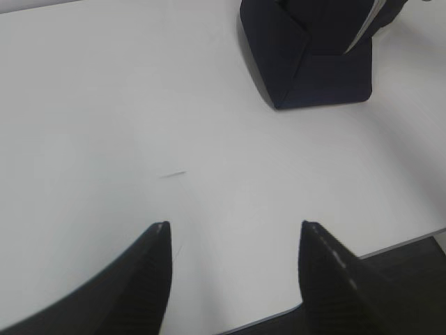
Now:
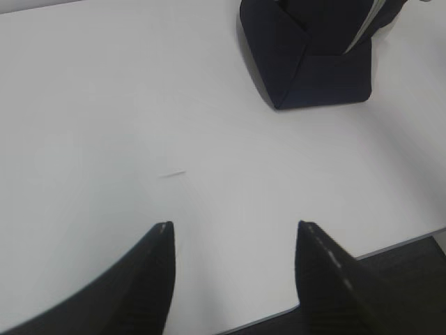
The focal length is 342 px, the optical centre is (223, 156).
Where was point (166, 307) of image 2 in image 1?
on the gripper
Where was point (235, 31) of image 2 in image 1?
[236, 30]
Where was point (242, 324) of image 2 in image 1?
[243, 325]
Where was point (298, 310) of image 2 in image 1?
[300, 309]
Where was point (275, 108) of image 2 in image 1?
[275, 108]
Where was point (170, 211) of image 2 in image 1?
[169, 211]
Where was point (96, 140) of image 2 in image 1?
[96, 140]
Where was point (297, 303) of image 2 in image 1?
[300, 303]
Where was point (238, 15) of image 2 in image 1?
[238, 14]
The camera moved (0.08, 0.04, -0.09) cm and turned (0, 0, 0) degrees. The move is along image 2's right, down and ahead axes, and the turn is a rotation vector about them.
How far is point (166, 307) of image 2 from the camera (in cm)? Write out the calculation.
Match in image 1: it moves with the camera, so can't triangulate
Depth ≈ 10.8 cm
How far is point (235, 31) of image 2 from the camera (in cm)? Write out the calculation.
Match in image 1: (236, 30)
Lens distortion: small
Without the rotation = (236, 30) rotated by (0, 0, 0) degrees = (236, 30)
Parallax in x = 236 - 235 = 1 px, too small to triangulate
Depth ≈ 57.8 cm
